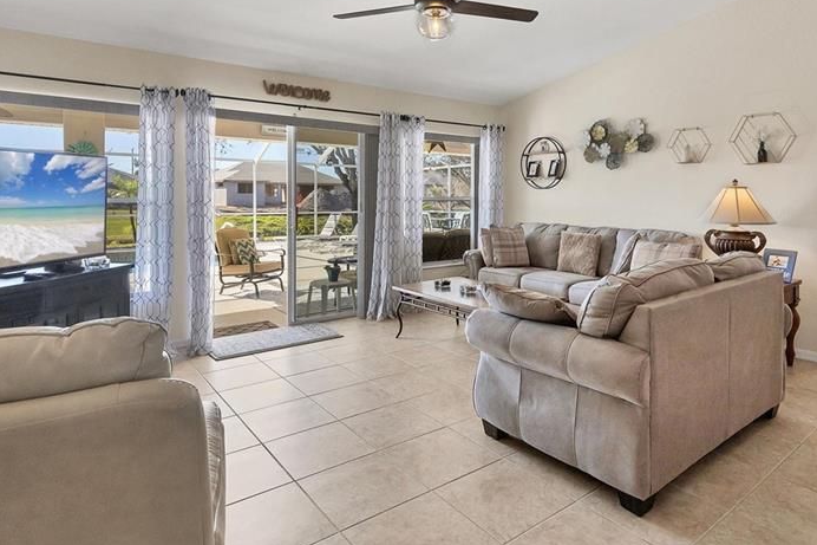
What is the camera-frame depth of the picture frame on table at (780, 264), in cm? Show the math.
Opposite edges: (762, 257), (797, 257)
True size across the view ≈ 27.6 cm
Apparent size = 797 - 762 = 35 px
Focal length ≈ 520 px
Depth = focal length × true size / apparent size = 520 × 27.6 / 35 = 410.1 cm
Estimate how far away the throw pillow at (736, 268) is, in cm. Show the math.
Opposite edges: (711, 271), (762, 257)
True size across the view ≈ 28.7 cm
Apparent size = √((762 - 711)² + (271 - 257)²) = 53 px
Depth = focal length × true size / apparent size = 520 × 28.7 / 53 = 281.6 cm
